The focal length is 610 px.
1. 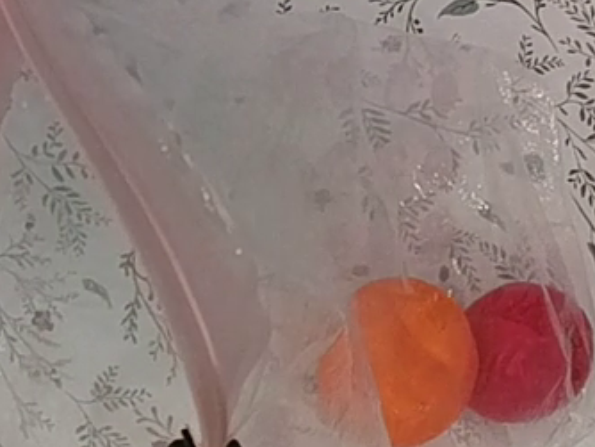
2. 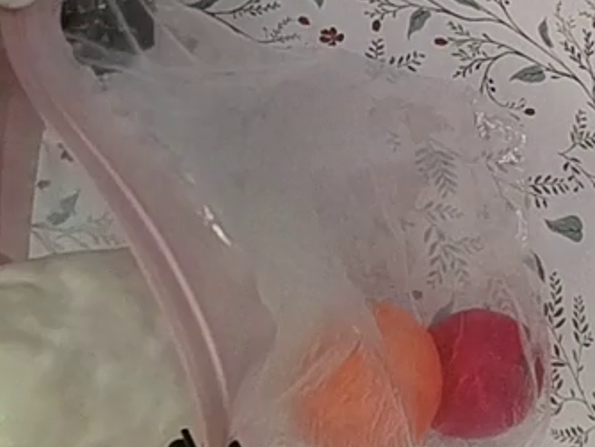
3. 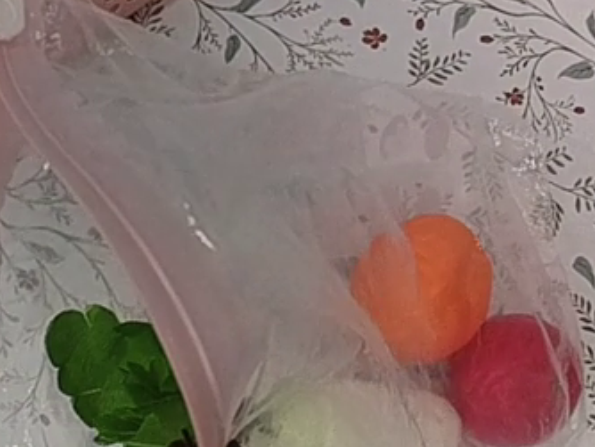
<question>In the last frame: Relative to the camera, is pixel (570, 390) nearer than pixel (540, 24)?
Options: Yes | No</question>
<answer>Yes</answer>
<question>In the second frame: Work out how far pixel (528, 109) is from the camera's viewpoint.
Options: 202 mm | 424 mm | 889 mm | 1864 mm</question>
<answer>424 mm</answer>
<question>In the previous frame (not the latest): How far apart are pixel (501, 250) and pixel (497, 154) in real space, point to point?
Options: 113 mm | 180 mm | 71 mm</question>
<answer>71 mm</answer>
